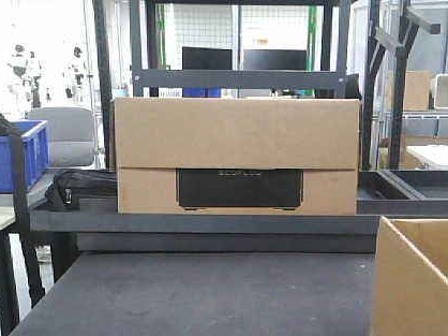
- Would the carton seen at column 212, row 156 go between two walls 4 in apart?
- Nope.
